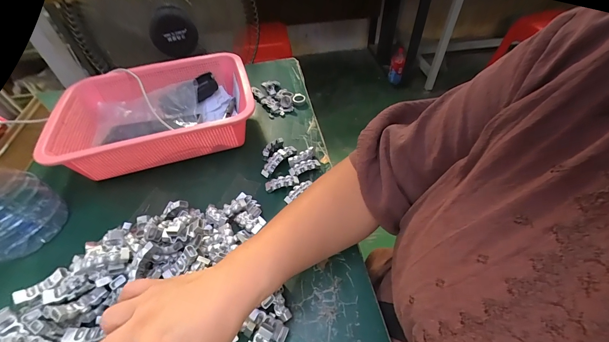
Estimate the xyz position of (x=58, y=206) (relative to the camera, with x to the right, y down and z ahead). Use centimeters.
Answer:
(-35.1, 5.0, 39.5)

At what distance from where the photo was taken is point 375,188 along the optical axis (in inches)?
11.17

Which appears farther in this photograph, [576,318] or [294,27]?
[294,27]

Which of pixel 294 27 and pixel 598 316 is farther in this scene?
pixel 294 27

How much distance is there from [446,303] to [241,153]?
1.204 feet

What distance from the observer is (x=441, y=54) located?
190.7cm

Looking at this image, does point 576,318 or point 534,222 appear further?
point 534,222

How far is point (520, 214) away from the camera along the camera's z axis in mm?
170

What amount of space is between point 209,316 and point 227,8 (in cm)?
67.1

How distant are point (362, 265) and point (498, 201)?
0.181 m

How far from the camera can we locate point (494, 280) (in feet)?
0.561

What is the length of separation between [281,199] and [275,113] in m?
0.197

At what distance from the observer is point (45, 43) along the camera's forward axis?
46.0cm

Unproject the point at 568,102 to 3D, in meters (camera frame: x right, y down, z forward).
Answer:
(0.150, -0.039, 0.157)

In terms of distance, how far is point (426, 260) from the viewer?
0.212 meters

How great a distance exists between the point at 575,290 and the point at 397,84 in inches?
73.49

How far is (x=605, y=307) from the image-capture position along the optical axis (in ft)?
0.431

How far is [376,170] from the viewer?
294 millimetres

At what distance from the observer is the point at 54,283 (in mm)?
305

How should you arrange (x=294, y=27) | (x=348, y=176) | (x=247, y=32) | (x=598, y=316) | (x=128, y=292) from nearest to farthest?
(x=598, y=316) < (x=128, y=292) < (x=348, y=176) < (x=247, y=32) < (x=294, y=27)

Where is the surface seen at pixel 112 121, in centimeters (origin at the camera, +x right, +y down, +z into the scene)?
(-34.7, -8.9, 49.8)

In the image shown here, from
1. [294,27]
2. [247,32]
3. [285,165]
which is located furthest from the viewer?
[294,27]

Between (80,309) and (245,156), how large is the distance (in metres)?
0.280
